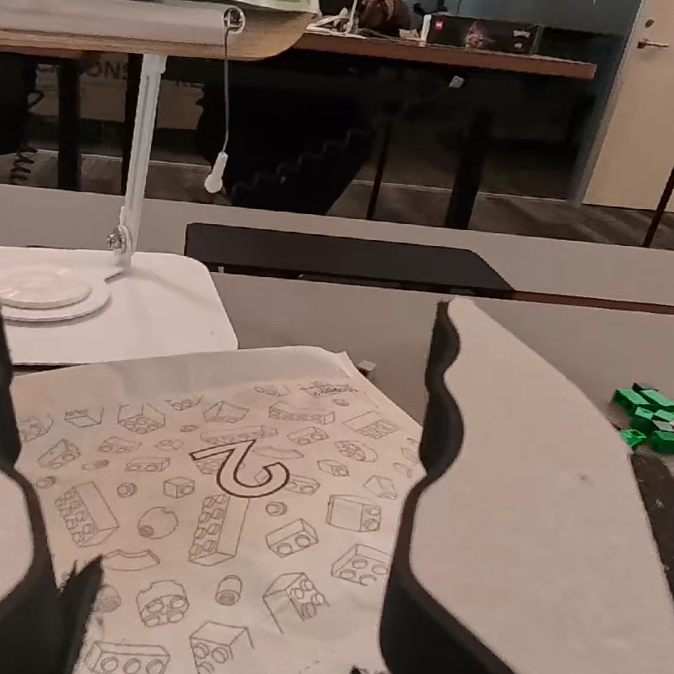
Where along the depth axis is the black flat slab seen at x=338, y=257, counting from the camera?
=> It's 21.8in away.
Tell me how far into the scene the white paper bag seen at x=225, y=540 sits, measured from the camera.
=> The depth is 8.3in.
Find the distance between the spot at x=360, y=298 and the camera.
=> 19.1in from the camera.
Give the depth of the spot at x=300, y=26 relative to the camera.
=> 16.0in.
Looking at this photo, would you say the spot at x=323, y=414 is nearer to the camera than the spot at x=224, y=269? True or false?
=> True.
